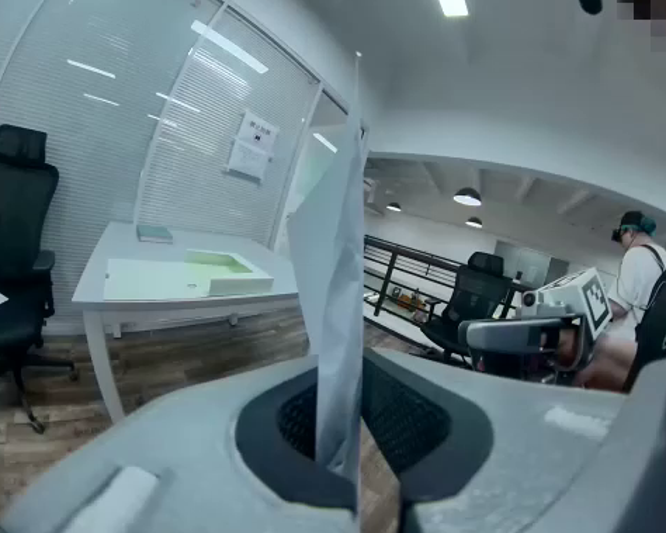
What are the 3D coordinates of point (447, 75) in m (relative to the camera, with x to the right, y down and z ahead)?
(1.461, -2.554, 1.909)

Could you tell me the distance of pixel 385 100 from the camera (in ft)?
8.17

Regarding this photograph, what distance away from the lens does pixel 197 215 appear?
4.623 ft

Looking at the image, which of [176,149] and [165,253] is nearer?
[165,253]

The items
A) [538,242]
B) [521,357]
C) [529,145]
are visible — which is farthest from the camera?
[538,242]

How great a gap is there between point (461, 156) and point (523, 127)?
0.81 metres

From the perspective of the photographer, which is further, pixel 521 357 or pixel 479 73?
pixel 479 73

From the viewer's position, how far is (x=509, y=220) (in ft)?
13.31

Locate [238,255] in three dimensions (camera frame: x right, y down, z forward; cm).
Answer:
(-44.1, -4.7, 96.0)

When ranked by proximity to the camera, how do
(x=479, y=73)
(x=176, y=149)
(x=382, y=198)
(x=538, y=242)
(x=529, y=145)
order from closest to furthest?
1. (x=176, y=149)
2. (x=529, y=145)
3. (x=479, y=73)
4. (x=538, y=242)
5. (x=382, y=198)

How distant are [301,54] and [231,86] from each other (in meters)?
0.80

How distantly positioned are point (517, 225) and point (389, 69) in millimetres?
4519

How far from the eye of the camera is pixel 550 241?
347.9 cm

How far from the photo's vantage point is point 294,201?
2068mm

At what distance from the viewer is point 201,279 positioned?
0.73 meters

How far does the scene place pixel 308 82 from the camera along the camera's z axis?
1607mm

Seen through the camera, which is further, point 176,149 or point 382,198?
point 382,198

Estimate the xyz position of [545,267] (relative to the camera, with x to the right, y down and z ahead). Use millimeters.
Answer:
(5330, 168, 3810)

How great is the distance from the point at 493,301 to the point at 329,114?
2.56 m

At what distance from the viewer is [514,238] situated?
13.150ft

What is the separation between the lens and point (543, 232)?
3.57m

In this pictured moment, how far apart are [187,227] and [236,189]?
47.0 cm

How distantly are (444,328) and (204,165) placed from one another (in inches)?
91.66
